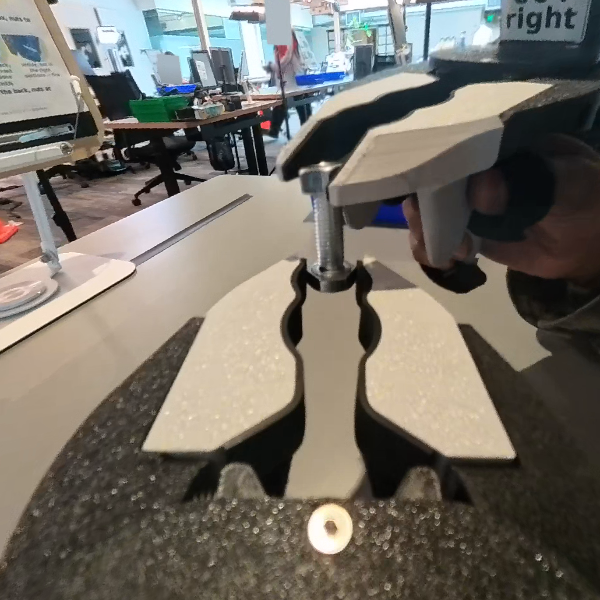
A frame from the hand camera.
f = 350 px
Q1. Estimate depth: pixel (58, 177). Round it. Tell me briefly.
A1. Pixel (58, 177) sits 437 cm from the camera.

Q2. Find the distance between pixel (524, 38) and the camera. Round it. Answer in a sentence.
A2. From where the picture was taken, pixel (524, 38) is about 16 cm away.

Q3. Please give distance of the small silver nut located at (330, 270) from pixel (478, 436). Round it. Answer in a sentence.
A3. The small silver nut located at (330, 270) and pixel (478, 436) are 7 cm apart.

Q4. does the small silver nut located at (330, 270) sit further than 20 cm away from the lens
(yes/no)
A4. no

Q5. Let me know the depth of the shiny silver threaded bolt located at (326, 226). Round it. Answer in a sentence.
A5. The shiny silver threaded bolt located at (326, 226) has a depth from the camera of 12 cm.

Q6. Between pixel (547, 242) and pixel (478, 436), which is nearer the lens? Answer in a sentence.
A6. Between pixel (478, 436) and pixel (547, 242), the one that comes first in depth is pixel (478, 436).

